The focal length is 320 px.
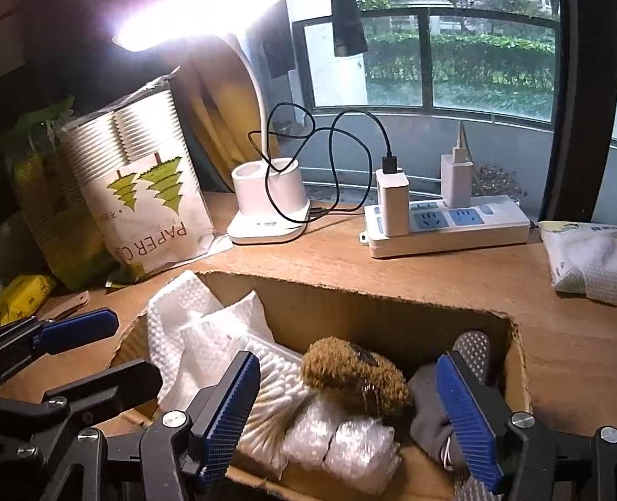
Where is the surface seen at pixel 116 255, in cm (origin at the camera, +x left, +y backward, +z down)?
(24.9, -36.5, 0.2)

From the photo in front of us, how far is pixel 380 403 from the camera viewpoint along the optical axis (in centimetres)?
17.3

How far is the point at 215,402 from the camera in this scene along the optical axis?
0.09 m

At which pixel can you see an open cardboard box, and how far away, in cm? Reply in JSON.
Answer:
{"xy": [379, 309], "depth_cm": 20.1}

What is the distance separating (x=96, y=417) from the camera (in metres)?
0.09

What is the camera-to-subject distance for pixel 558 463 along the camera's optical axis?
50 mm

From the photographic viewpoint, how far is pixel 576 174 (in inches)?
12.37

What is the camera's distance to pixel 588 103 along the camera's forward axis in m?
0.25

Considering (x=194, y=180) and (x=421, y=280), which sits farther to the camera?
(x=194, y=180)

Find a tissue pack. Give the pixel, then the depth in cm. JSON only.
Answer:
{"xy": [605, 262], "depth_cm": 21.3}

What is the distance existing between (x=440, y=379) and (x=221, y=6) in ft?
0.99

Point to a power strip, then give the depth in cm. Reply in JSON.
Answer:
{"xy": [446, 231], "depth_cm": 31.3}

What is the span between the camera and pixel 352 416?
168 millimetres

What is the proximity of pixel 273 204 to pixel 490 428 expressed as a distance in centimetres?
33.4

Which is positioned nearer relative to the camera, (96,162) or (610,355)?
(610,355)

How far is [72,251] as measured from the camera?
0.36 m

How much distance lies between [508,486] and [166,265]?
405mm

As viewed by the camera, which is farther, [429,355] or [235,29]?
[235,29]

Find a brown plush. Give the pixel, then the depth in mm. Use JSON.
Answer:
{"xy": [353, 373], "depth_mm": 175}

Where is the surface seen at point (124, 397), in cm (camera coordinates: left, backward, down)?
(7.7, -10.6, 5.7)

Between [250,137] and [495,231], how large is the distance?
327 millimetres
